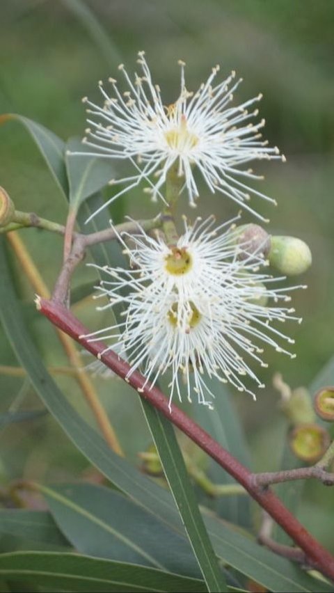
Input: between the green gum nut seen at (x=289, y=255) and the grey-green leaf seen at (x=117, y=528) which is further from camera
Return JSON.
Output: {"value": "grey-green leaf"}
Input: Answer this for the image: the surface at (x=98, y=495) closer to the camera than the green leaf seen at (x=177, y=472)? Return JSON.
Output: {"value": false}
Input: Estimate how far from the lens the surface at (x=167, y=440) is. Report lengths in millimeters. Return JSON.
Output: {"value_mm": 206}
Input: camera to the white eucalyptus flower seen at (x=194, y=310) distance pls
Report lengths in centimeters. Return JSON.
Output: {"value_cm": 20.8}
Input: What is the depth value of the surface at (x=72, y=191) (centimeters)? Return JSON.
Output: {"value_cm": 21.8}
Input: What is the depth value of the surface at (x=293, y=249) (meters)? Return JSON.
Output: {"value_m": 0.203}
